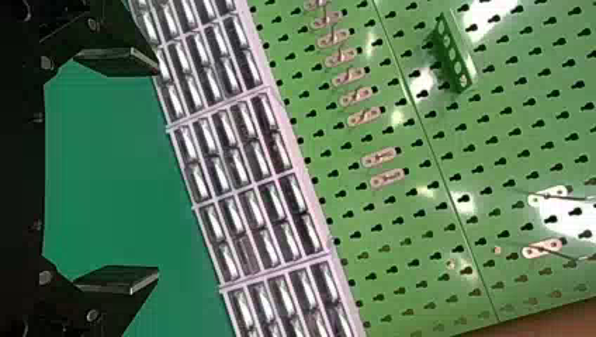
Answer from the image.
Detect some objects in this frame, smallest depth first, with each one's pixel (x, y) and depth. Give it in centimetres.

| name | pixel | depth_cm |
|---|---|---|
| green terminal block | [453, 49] | 62.2 |
| green perforated board | [449, 212] | 66.6 |

